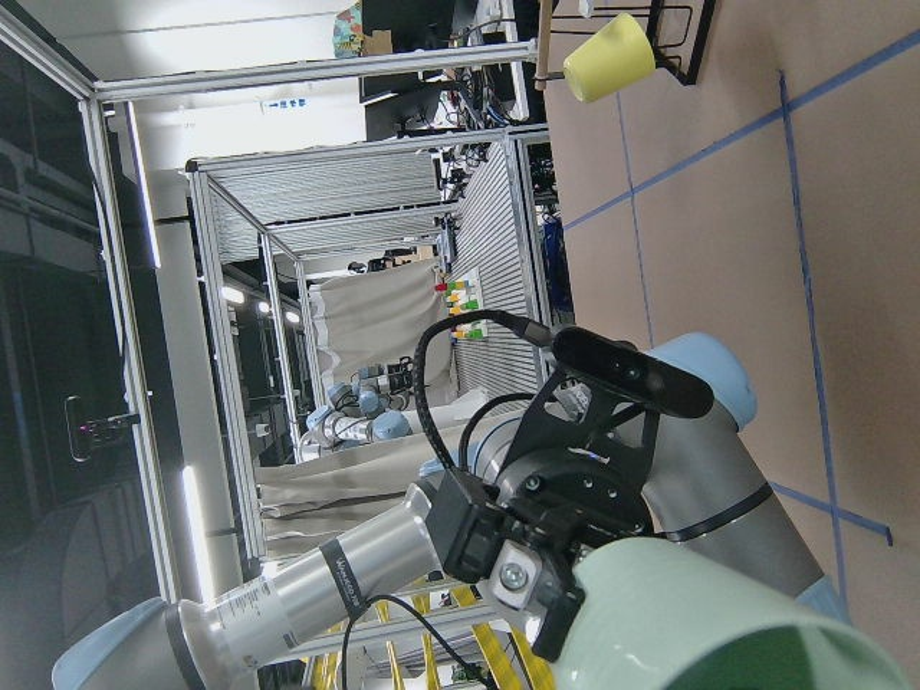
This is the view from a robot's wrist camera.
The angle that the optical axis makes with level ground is 6 degrees.
